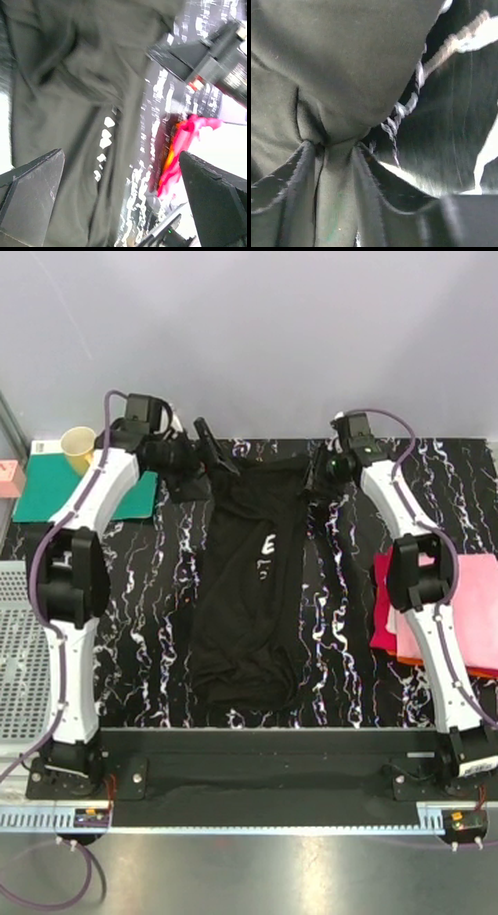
sideways alignment to the black cloth at pixel 303,43 = left 0.5 inches
the black cloth at pixel 303,43 forward distance from tips along the tool axis = 1.3 inches
